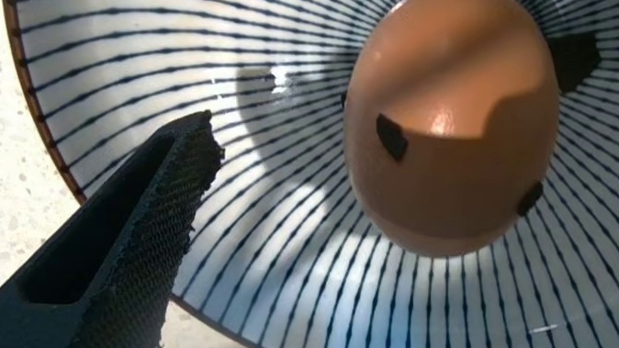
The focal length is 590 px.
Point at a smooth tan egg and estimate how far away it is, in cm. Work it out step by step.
Position in the image: (450, 129)
Opposite edges: (345, 110), (556, 126)
Size in the image = √((556 - 345)² + (126 - 110)²) = 212 px
True size ≈ 4.2 cm
Distance = focal length × true size / size in the image = 590 × 4.2 / 212 = 11.7 cm
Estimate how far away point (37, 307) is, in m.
0.072
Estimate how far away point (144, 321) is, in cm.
8.9
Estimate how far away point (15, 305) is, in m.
0.072
